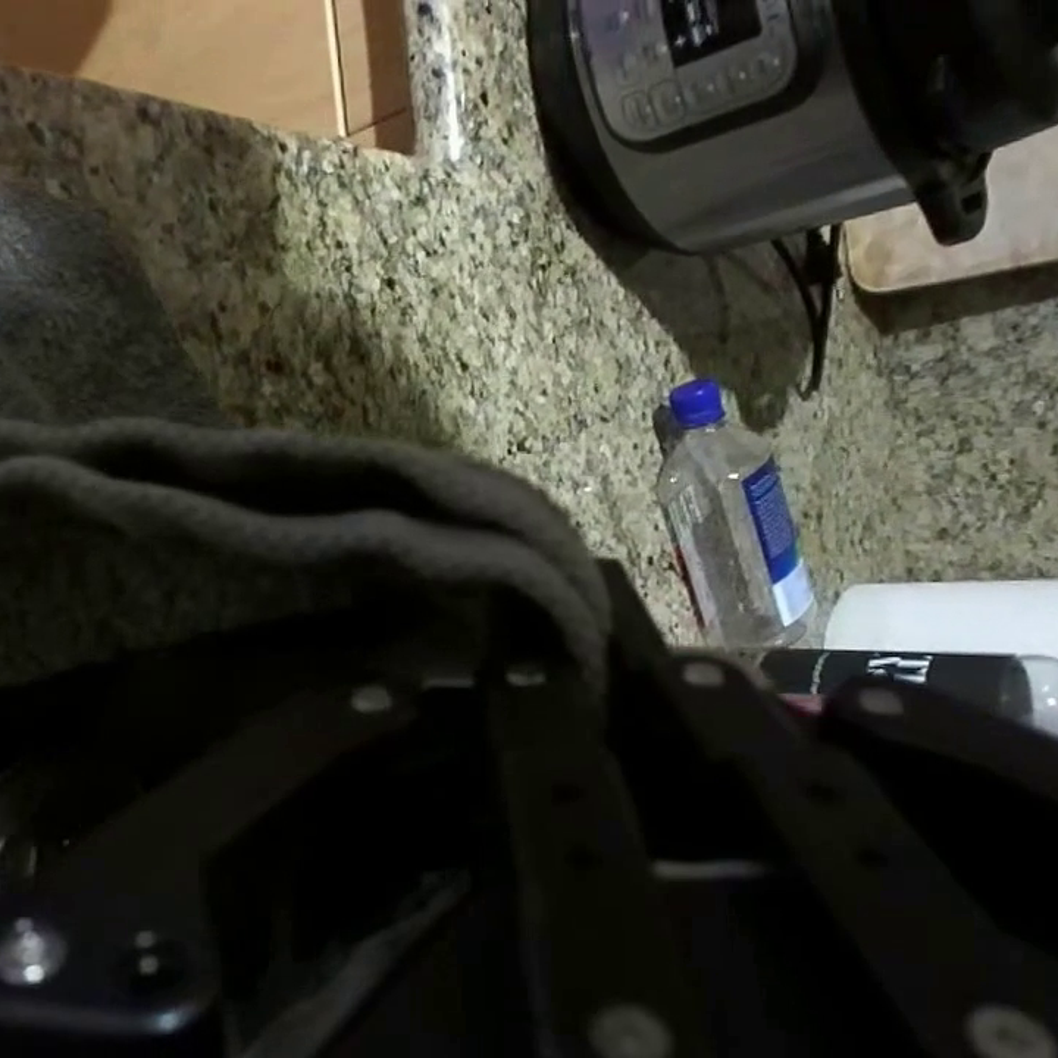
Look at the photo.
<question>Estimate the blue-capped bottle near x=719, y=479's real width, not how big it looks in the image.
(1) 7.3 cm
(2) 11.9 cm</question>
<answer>(1) 7.3 cm</answer>
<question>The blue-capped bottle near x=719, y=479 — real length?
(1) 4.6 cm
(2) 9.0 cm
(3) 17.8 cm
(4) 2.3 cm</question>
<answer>(3) 17.8 cm</answer>
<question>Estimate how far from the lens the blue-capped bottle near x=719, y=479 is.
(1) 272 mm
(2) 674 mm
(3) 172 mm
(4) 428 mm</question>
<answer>(2) 674 mm</answer>
